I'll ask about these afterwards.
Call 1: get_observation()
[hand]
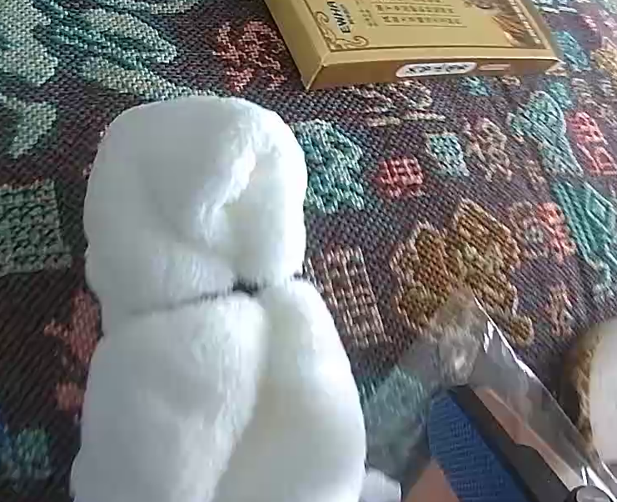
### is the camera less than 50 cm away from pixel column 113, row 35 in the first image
yes

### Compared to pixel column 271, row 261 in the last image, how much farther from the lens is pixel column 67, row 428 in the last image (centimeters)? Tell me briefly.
Pixel column 67, row 428 in the last image sits 2.5 cm further back.

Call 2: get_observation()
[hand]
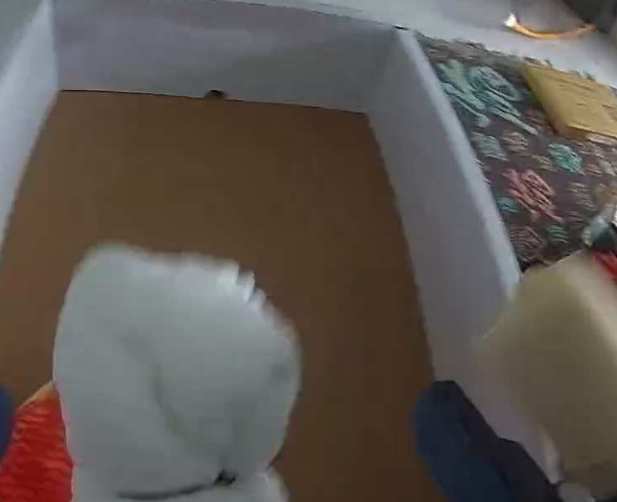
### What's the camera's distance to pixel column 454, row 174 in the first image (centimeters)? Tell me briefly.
Approximately 23.9 cm.

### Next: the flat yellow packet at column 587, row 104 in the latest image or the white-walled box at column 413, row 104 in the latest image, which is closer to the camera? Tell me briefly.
It's the white-walled box.

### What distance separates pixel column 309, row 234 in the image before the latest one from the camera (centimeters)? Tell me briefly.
Close to 20.2 cm.

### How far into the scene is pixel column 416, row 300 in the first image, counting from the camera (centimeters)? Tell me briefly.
It's about 20.9 cm away.

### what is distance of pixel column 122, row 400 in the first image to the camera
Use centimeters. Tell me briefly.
Approximately 10.4 cm.

